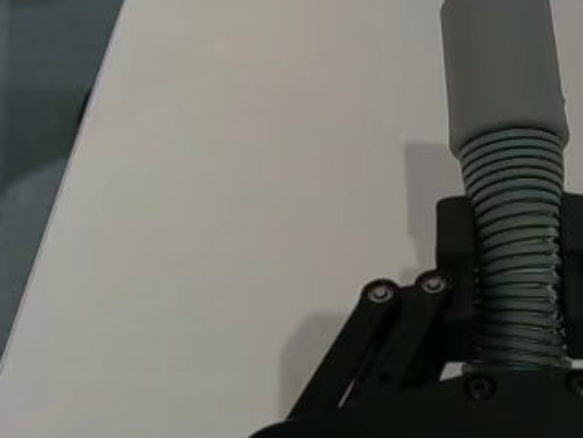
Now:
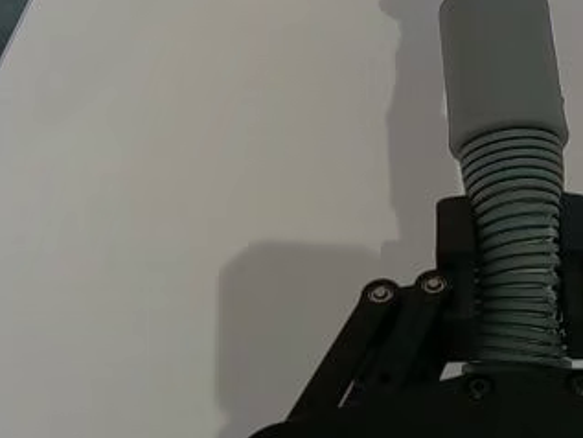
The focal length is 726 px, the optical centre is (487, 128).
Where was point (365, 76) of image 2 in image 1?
[403, 58]
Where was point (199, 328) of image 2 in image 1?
[288, 265]
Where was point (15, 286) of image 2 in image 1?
[139, 233]
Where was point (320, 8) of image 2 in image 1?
[358, 4]
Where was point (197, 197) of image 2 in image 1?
[274, 162]
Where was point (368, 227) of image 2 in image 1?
[421, 181]
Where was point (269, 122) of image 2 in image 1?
[326, 100]
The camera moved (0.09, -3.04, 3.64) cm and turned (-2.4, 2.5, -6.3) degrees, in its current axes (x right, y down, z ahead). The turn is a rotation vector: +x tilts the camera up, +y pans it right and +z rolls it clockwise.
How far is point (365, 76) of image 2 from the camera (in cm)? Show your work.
Same point in image 1: (403, 58)
Lens distortion: small
Without the rotation = (403, 58) rotated by (2.4, -2.5, 6.3) degrees = (380, 16)
Shift in y = 16 - 76 = -60 px
Pixels from centre = 16 - 128 = -112 px
Depth = (focal length · move down - pixels from centre · move ahead) / shift = (726 · (-3.04) - (-112) · 3.64) / (-60) = (-2207.04 - (-407.68)) / (-60) = -1799.36 / (-60) = 30.0 cm
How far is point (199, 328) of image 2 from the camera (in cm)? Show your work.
Same point in image 1: (288, 265)
Lens distortion: small
Without the rotation = (288, 265) rotated by (2.4, -2.5, 6.3) degrees = (243, 211)
Shift in y = 211 - 328 = -117 px
Pixels from centre = 211 - 128 = 83 px
Depth = (focal length · move down - pixels from centre · move ahead) / shift = (726 · (-3.04) - 83 · 3.64) / (-117) = (-2207.04 - 302.12) / (-117) = -2509.16 / (-117) = 21.4 cm
